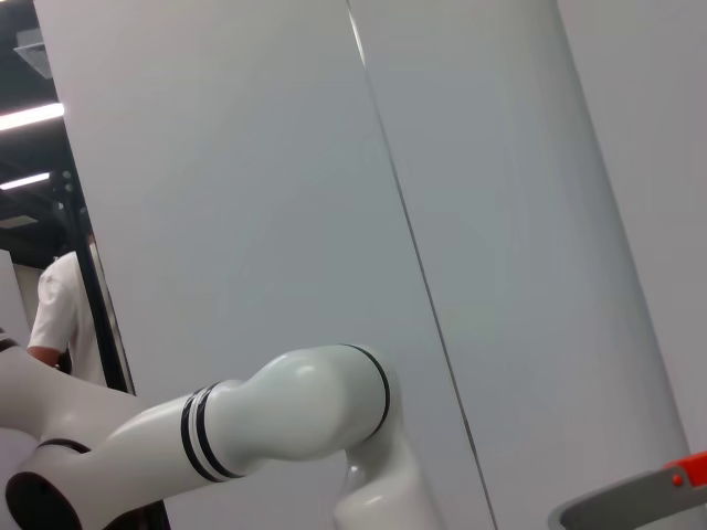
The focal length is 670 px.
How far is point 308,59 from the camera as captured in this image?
88.6 centimetres

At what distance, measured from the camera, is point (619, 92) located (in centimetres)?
81.4

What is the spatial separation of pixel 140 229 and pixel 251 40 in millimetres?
288

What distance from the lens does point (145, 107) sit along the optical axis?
887mm

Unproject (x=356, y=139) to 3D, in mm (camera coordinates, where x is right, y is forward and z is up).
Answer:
(-6, 877, 170)

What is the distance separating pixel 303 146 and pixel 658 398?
1.833 ft

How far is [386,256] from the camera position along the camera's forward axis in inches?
34.07

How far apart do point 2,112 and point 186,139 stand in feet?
11.883

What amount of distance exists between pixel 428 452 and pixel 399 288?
0.691 ft

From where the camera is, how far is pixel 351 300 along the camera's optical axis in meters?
0.862

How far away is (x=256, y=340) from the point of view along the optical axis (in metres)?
0.858

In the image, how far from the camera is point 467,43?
88.6cm

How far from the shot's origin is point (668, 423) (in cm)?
85.6

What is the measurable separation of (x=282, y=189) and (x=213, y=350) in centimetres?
22.6

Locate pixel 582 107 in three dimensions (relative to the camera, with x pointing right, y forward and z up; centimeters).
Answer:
(29.0, 88.0, 21.1)

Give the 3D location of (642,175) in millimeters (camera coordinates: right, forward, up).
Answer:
(336, 805, 112)

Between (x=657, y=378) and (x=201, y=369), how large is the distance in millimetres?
581

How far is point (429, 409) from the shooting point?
0.856m
